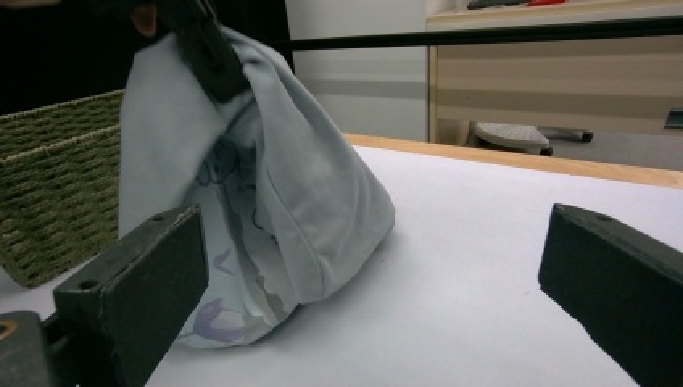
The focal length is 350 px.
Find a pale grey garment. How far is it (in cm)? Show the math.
Position in the image: (252, 157)
Opposite edges: (150, 48), (305, 302)
Apparent size = √((305 − 150)² + (302 − 48)²) = 298 px
Real size ≈ 18.2 cm
Distance from the camera = focal length × real size / apparent size = 350 × 18.2 / 298 = 21.4 cm
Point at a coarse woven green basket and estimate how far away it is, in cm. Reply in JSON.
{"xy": [60, 144], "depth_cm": 32.7}
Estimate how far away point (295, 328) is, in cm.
25.4
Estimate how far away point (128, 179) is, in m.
0.20
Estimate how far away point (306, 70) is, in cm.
182.4
